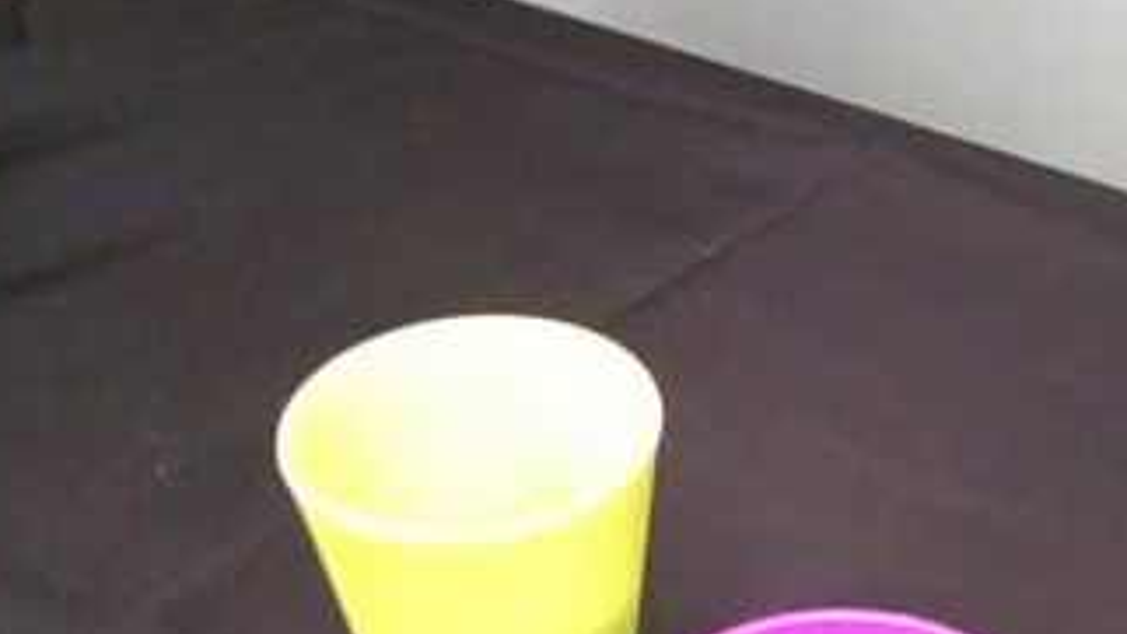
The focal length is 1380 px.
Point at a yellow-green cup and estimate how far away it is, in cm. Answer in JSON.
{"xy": [470, 453], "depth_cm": 26.5}
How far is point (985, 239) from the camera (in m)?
0.453
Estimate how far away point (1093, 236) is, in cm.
45.6
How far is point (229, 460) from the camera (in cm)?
35.7
